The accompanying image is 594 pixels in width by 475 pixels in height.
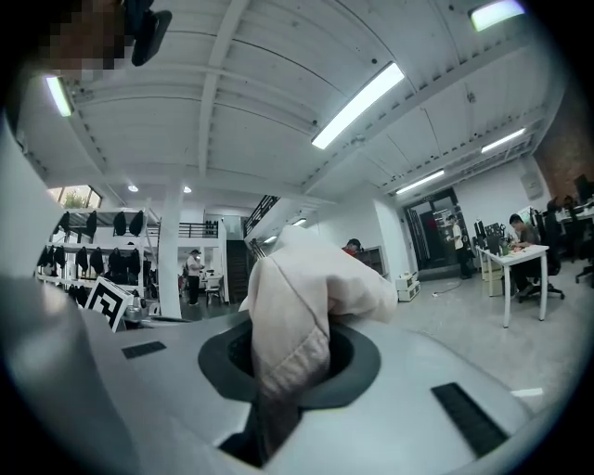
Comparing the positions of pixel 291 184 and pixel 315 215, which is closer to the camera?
pixel 291 184

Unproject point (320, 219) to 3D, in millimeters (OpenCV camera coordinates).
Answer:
(754, -482, 4346)

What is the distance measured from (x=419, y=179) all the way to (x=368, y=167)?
1.528m

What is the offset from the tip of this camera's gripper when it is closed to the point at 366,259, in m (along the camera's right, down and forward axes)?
(1.568, 0.501, 2.832)

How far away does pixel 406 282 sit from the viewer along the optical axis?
7.888 feet

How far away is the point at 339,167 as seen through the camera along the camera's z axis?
7.465 ft

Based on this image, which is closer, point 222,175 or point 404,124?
point 404,124

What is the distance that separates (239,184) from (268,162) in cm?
65.8

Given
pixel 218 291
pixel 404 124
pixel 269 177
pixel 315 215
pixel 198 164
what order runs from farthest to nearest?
pixel 315 215 → pixel 218 291 → pixel 269 177 → pixel 198 164 → pixel 404 124

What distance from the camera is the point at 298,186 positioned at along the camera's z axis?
10.124 ft

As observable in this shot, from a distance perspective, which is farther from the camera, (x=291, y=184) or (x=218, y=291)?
(x=218, y=291)

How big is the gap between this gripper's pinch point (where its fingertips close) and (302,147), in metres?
2.392

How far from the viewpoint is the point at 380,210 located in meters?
2.993

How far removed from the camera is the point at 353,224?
334.1 cm

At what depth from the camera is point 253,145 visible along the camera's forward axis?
185.2 cm

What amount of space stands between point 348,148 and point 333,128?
0.880 metres

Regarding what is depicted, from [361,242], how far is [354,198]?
3.621ft

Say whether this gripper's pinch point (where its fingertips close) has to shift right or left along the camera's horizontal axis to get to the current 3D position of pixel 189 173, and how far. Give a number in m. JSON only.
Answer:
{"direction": "left", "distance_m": 1.806}

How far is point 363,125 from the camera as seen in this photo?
1606 millimetres

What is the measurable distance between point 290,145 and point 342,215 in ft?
7.523

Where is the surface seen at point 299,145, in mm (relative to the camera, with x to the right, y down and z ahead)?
(41, -1390, 1958)

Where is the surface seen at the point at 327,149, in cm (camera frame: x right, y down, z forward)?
(50.5, -140.9, 209.1)

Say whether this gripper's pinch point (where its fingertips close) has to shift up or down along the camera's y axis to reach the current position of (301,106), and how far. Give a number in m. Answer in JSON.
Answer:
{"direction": "up", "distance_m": 1.576}

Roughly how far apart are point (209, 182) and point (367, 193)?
3312 mm

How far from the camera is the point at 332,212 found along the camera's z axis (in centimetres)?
392.9

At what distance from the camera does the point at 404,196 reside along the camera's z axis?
141.70 inches

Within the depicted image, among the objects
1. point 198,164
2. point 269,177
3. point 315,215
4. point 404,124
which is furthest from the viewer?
point 315,215
